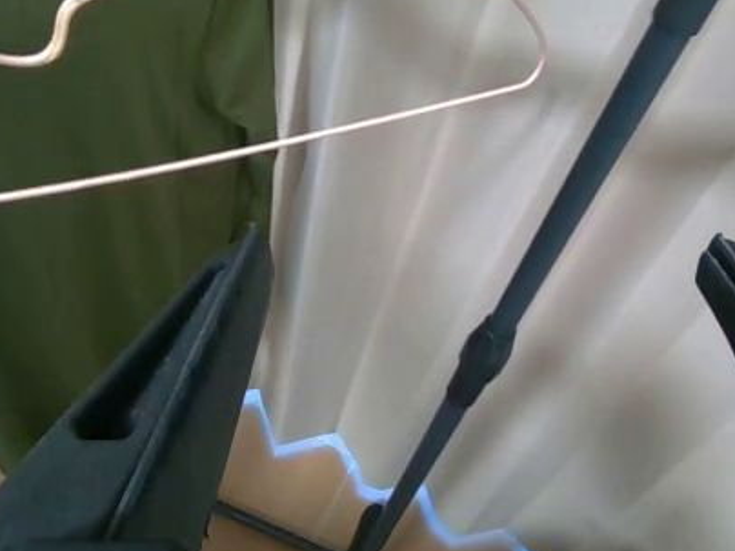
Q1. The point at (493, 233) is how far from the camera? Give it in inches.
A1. Roughly 24 in from the viewpoint.

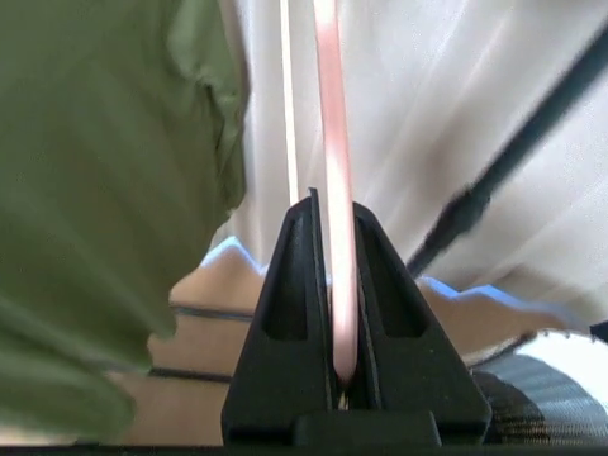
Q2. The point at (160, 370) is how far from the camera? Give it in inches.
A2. Roughly 40 in from the viewpoint.

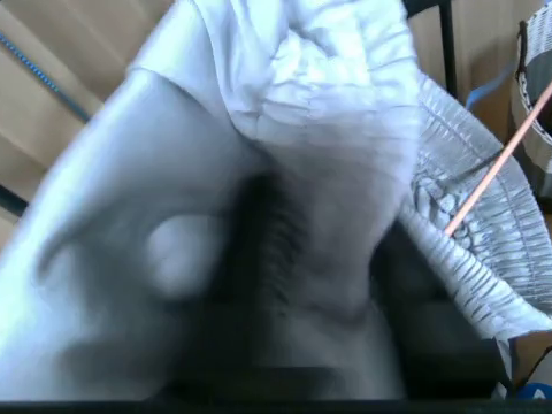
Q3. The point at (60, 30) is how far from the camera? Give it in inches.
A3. Roughly 20 in from the viewpoint.

